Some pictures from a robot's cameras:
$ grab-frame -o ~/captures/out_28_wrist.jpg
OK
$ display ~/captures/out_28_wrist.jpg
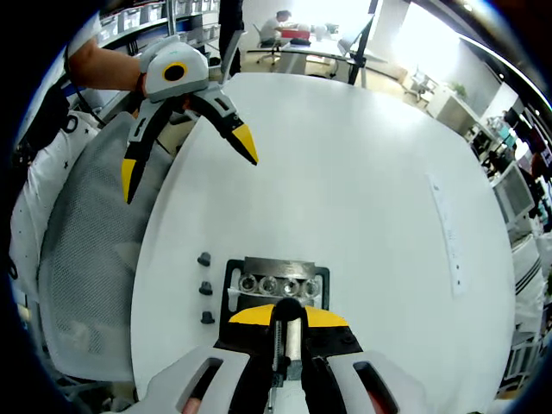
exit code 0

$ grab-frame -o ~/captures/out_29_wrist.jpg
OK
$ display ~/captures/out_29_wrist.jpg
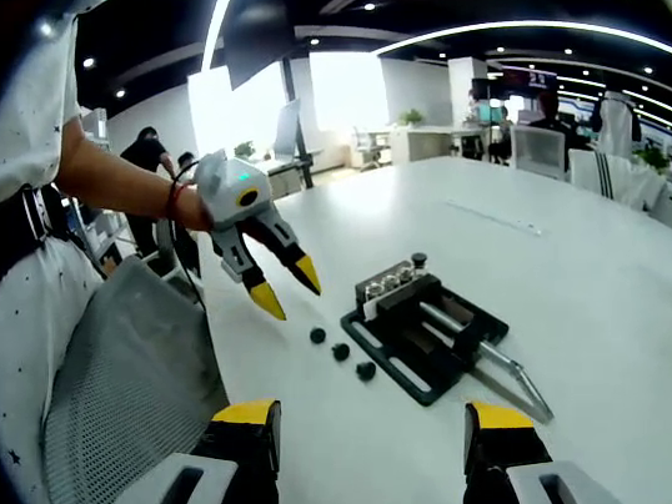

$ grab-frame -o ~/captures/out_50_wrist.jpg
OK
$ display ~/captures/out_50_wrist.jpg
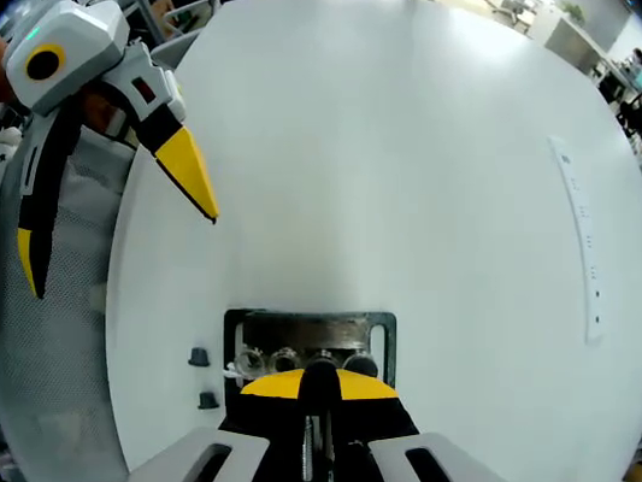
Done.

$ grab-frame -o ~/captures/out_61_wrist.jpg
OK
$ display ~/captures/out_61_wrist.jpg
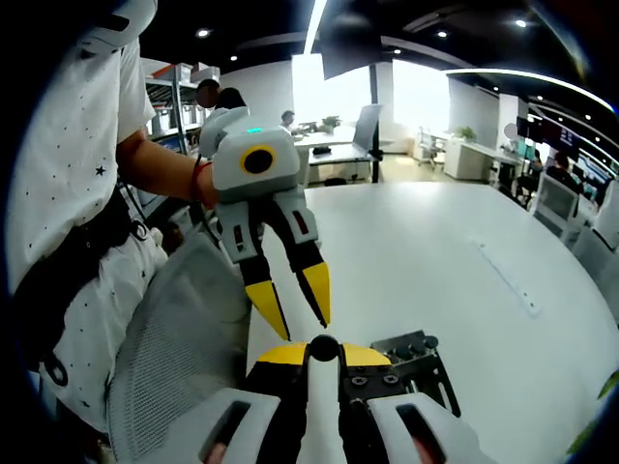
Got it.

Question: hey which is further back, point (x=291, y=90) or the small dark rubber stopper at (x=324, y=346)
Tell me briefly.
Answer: Point (x=291, y=90) is deeper.

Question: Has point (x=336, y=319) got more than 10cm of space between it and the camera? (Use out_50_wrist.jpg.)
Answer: yes

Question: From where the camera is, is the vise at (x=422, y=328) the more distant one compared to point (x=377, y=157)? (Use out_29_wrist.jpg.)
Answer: no

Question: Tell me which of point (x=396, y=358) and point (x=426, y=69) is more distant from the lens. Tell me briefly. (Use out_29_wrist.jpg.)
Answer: Point (x=426, y=69) is deeper.

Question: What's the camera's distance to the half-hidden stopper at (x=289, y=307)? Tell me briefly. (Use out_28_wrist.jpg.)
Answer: Somewhere near 11.3cm.

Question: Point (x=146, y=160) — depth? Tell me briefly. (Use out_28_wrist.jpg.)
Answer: 16.6cm.

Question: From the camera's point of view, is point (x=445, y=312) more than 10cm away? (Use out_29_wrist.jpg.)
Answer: yes

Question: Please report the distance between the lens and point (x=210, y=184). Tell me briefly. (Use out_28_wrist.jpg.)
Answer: I'd estimate 29.1cm.

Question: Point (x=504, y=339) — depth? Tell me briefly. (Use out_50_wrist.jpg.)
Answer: About 18.5cm from the camera.

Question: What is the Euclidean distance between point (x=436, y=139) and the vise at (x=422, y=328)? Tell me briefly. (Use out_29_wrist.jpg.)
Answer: Just about 400.1cm.

